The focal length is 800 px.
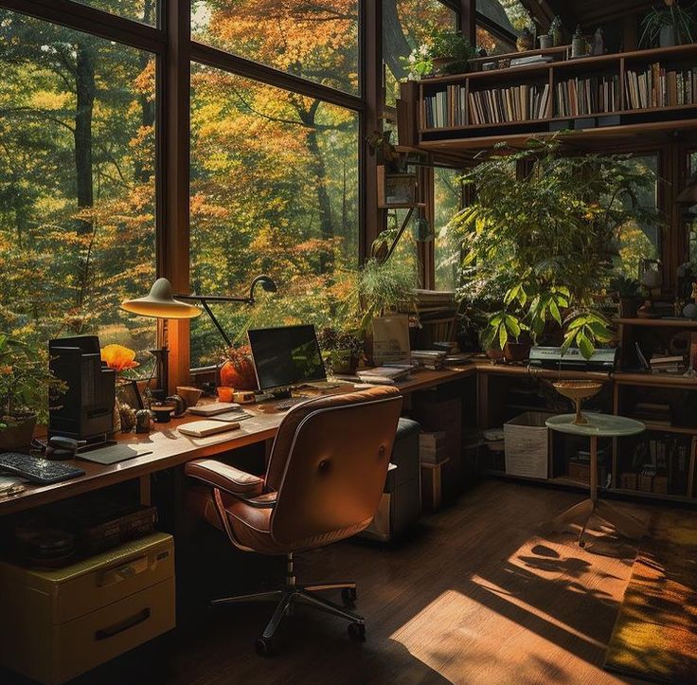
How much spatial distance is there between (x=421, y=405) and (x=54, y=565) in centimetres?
289

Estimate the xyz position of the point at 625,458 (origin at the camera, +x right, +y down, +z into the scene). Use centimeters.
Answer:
(179, 75, 514)

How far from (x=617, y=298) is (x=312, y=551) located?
2.72 metres

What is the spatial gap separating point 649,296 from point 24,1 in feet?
13.4

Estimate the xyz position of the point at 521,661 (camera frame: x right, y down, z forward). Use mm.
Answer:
(622, 1148, 2865)

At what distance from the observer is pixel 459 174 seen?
19.7 feet

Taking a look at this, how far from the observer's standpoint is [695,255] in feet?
17.6

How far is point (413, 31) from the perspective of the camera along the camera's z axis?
5.77 m

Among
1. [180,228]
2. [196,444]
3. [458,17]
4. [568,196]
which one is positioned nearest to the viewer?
[196,444]

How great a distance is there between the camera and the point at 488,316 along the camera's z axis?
548 cm

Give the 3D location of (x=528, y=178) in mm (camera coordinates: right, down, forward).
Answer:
(1210, -1099, 5344)

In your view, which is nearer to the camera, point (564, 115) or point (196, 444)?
point (196, 444)

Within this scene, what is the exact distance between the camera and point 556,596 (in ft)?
11.4

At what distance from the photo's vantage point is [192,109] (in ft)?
12.8

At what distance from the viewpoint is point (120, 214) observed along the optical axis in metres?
3.52

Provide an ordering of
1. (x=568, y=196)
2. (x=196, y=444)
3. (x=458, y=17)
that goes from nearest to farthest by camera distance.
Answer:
(x=196, y=444)
(x=568, y=196)
(x=458, y=17)

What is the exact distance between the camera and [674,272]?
542cm

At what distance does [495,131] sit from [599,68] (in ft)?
2.41

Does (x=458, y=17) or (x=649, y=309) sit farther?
(x=458, y=17)

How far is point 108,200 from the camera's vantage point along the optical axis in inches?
135

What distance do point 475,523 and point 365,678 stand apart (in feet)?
5.98

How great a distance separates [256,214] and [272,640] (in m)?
2.27

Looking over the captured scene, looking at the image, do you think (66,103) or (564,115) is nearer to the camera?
(66,103)
